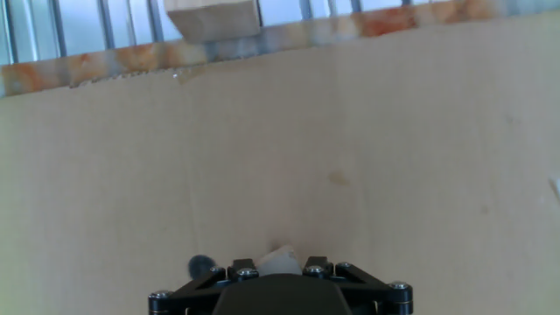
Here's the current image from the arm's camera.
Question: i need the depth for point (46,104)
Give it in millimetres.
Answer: roughly 311 mm

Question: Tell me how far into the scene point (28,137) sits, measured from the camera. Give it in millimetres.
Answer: roughly 309 mm

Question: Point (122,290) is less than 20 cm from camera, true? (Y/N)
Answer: N

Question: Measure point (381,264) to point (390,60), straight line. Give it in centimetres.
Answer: roughly 15.5 cm

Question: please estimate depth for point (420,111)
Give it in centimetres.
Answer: roughly 30.1 cm

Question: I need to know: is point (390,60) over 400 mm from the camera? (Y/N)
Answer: N

